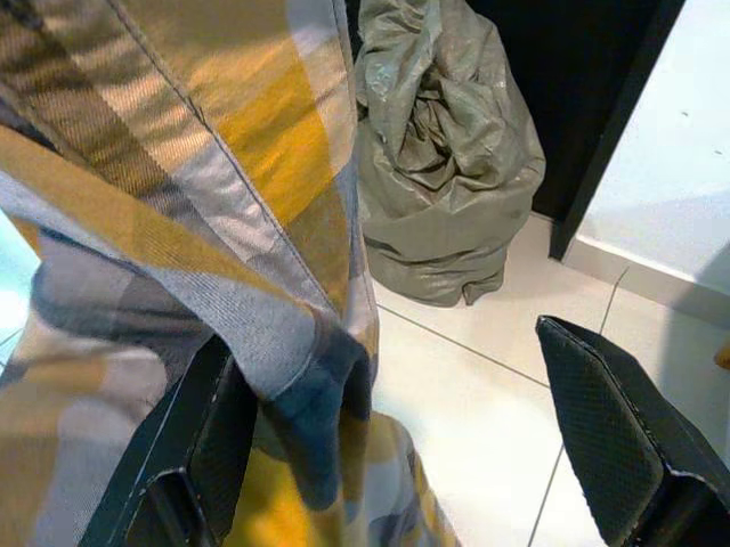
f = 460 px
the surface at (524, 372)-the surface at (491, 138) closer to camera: the surface at (491, 138)
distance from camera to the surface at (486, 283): 101 centimeters
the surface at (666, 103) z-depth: 81 centimeters
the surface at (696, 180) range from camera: 85 centimeters
